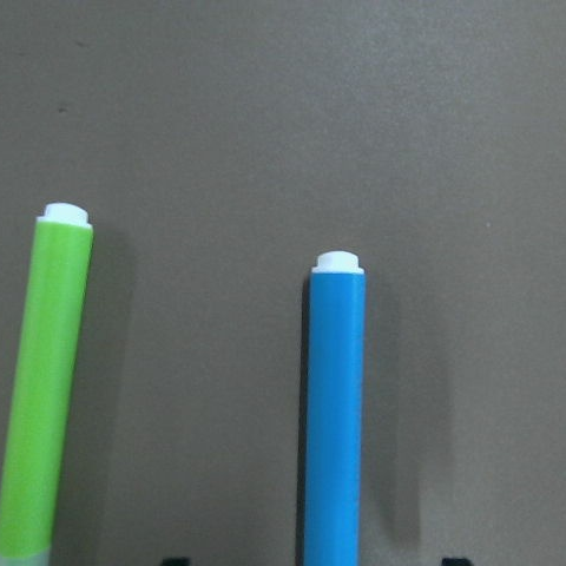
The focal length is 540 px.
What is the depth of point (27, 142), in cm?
16.1
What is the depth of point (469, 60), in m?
0.168
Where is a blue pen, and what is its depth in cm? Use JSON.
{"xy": [334, 413], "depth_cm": 14.6}
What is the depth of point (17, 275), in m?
0.159
